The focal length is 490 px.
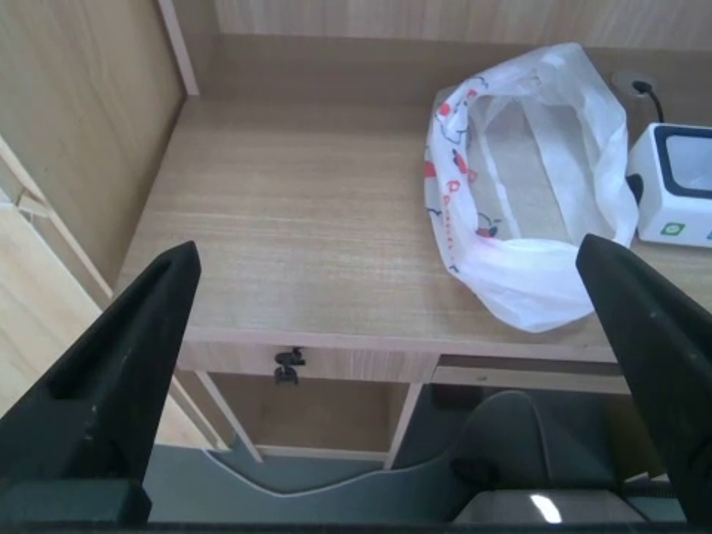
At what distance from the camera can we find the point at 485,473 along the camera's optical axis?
3.388 ft

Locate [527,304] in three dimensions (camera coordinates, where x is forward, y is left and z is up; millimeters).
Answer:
(416, -141, -32)

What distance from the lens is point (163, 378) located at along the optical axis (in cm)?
10.5

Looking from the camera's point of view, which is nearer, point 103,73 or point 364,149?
point 103,73

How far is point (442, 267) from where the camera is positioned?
485 millimetres

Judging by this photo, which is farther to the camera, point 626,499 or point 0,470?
point 626,499

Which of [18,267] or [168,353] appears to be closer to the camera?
[168,353]

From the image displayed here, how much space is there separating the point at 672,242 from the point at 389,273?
0.948ft

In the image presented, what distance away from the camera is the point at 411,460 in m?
1.047

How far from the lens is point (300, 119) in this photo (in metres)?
0.603

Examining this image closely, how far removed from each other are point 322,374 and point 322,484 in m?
0.569

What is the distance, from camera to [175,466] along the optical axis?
1027 mm

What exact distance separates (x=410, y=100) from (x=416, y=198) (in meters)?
0.167

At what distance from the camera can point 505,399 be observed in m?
1.133

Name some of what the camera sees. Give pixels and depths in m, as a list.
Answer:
- bag (519, 178): 0.556 m

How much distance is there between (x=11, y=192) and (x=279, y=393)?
0.712 metres

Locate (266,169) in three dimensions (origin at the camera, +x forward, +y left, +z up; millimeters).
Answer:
(552, 102, 107)

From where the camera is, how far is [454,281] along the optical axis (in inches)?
18.74
